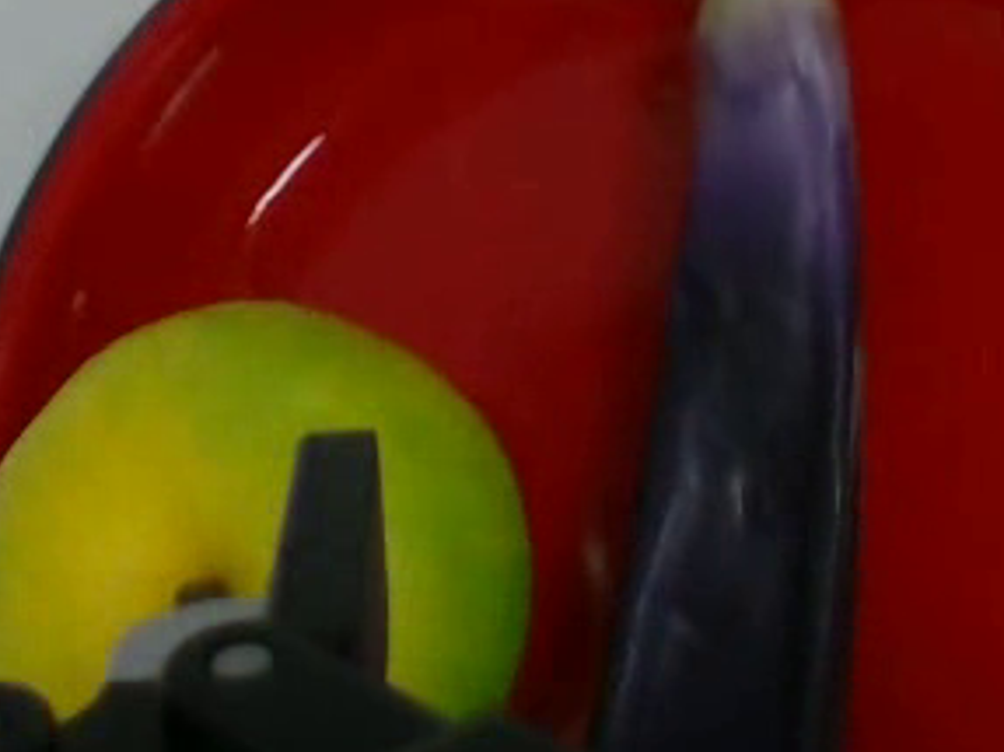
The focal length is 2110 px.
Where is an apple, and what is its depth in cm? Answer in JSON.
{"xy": [201, 515], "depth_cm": 29.7}
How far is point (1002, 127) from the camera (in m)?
0.354
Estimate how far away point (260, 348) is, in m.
0.314
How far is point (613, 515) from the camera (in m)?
0.354
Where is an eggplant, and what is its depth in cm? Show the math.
Pixel: (750, 410)
Endpoints: (667, 332), (854, 359)
Apparent size = √((854 - 667)² + (359 - 332)²) = 189 px
Real size ≈ 3.0 cm
Distance = focal length × real size / apparent size = 2110 × 3.0 / 189 = 33.5 cm
